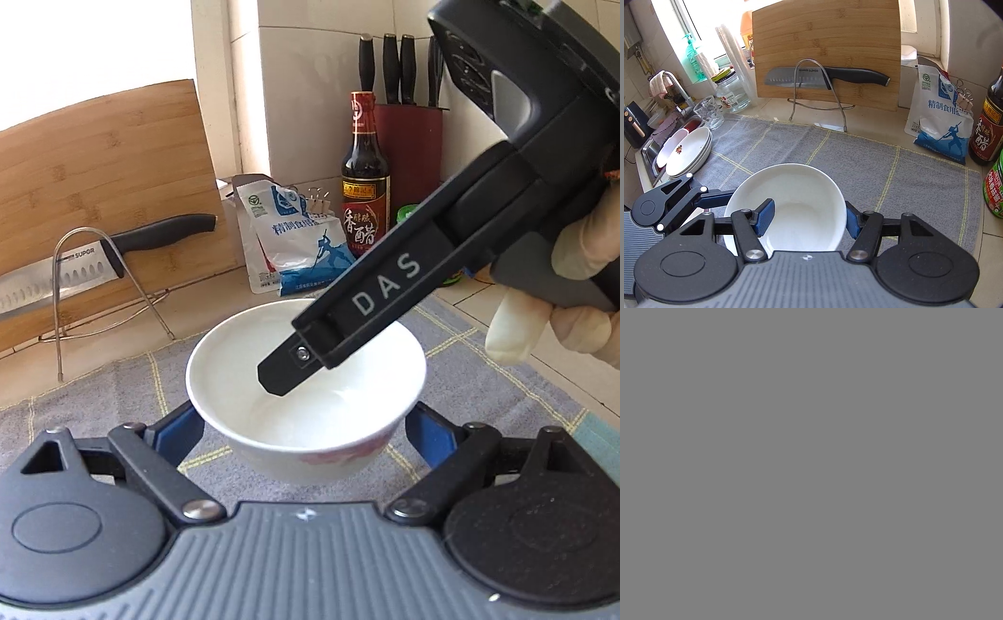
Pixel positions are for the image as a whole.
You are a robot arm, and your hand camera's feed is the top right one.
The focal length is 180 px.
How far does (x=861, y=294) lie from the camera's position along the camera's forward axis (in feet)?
0.12

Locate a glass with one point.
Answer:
(707, 112)

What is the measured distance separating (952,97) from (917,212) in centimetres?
21.0

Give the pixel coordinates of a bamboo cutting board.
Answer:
[828, 52]

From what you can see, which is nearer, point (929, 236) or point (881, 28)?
point (929, 236)

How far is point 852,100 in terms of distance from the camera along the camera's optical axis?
0.32m

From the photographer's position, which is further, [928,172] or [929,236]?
[928,172]

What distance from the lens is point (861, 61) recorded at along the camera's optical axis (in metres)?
0.27

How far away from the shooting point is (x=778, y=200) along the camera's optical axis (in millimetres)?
163

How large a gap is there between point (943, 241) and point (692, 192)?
0.638 ft

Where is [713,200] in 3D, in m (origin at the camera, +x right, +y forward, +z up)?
(-0.094, 0.154, -0.037)

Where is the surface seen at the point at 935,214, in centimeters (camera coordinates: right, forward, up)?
(18.8, 20.2, -7.6)

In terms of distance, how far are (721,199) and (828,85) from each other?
27.5 centimetres

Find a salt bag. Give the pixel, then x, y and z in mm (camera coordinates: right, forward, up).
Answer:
[938,116], at (226, 234, 79)

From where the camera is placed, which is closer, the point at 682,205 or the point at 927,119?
the point at 682,205

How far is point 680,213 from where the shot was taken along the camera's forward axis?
12.5 centimetres

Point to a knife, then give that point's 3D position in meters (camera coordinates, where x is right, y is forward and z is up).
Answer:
(825,77), at (0.034, 0.310, 0.164)

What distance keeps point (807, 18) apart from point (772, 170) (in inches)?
12.70

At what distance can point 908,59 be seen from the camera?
0.844 feet

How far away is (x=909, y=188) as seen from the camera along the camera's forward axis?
241mm

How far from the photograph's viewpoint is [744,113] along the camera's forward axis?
52.8 centimetres
